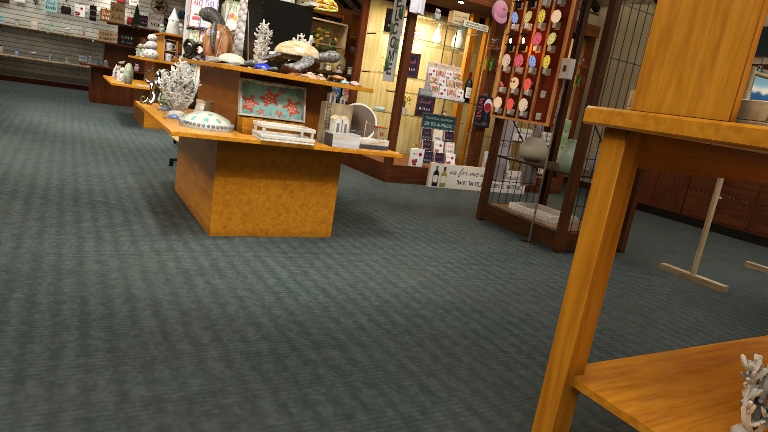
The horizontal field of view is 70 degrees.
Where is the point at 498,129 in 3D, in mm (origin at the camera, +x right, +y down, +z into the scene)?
(816, -617, 3914)

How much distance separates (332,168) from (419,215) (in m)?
1.19

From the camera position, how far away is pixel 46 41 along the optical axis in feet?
31.83

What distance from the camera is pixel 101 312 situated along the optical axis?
168.0cm

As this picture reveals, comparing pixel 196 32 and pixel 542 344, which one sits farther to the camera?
pixel 196 32

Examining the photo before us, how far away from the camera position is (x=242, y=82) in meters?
2.51

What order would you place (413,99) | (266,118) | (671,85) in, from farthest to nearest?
(413,99), (266,118), (671,85)

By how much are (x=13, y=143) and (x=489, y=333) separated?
389.7 cm

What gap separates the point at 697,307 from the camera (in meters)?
2.75

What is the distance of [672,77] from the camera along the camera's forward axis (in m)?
0.93

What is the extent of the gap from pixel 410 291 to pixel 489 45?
372.5cm

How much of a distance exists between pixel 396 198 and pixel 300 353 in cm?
283.9

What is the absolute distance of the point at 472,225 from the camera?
12.577 ft

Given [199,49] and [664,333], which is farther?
[199,49]

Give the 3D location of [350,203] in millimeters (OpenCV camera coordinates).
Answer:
(-238, -89, 3906)

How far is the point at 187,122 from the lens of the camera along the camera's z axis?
241.0 centimetres

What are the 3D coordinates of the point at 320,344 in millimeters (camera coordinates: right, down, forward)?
(-197, 399, 1704)

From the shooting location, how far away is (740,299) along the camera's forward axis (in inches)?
119.43

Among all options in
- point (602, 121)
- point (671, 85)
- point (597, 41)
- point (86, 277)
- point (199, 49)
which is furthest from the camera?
point (597, 41)

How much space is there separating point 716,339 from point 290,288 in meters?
1.80

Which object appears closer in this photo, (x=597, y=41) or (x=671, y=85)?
(x=671, y=85)

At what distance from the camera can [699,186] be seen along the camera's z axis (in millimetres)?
5404

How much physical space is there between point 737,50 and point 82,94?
33.767 ft
